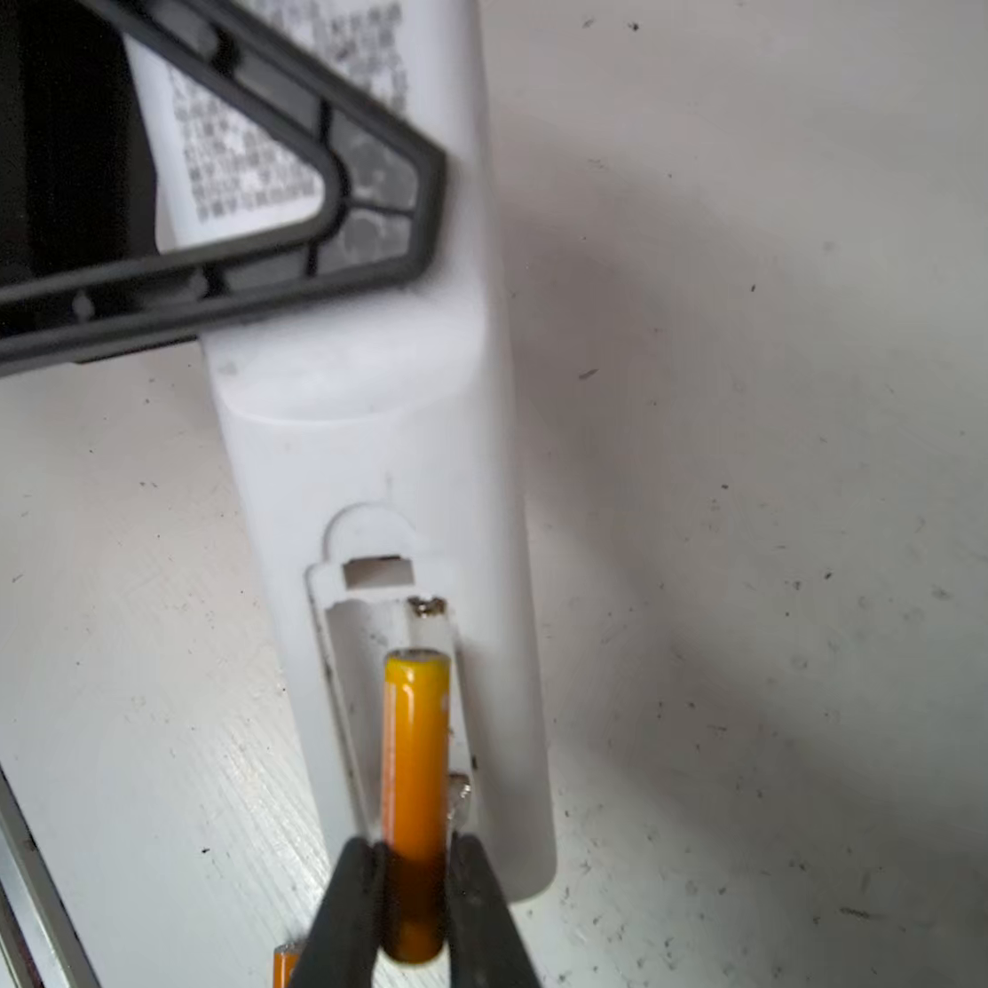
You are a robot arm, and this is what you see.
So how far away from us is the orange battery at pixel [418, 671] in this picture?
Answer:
8.5 cm
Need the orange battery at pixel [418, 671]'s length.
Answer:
4.4 cm
